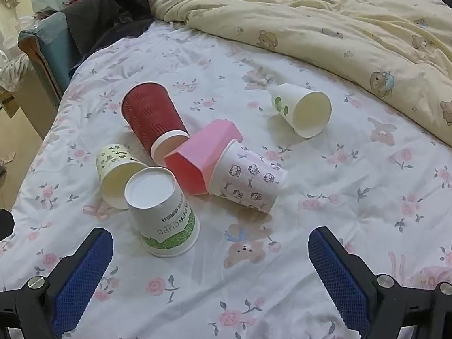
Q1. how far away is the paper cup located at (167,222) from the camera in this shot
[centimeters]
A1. 22.8

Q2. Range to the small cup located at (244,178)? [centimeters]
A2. 25.6

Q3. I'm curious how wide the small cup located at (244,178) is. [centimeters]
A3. 7.1

